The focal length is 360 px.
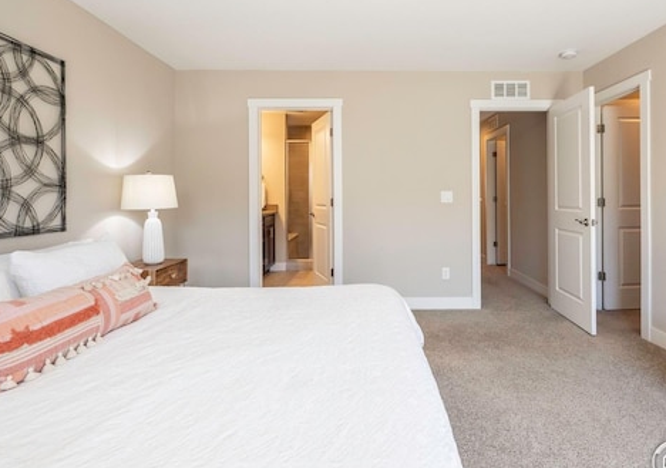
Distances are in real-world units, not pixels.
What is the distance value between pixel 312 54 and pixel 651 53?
270 cm

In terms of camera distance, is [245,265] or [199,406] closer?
[199,406]

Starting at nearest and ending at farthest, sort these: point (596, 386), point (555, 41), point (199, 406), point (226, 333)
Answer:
point (199, 406) → point (226, 333) → point (596, 386) → point (555, 41)

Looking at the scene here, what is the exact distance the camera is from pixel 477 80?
11.1ft

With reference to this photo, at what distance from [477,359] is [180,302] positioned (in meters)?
1.95

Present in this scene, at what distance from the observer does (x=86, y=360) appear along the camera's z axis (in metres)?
1.32

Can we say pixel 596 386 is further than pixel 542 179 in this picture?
No

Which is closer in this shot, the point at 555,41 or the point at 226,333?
the point at 226,333

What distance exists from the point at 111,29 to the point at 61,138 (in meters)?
1.03

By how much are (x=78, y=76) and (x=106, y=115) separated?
0.30m

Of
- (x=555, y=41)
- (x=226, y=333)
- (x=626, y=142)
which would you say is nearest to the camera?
(x=226, y=333)

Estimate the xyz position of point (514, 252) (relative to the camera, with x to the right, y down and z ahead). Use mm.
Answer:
(2522, 243, 4778)

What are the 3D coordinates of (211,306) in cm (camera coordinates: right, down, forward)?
(-57, 34, 184)

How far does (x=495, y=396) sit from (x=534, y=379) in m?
0.36

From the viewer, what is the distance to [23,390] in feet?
3.78

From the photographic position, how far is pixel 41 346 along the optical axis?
1277 mm

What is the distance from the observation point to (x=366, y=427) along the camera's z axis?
0.85 meters

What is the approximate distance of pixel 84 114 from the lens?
252cm

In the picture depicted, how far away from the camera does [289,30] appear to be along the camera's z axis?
267cm

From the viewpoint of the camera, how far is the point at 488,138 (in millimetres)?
5446

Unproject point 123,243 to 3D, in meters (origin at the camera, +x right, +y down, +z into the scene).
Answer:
(-1.56, 0.06, 2.94)

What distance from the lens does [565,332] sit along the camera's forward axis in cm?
291

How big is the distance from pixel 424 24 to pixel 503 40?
722 mm
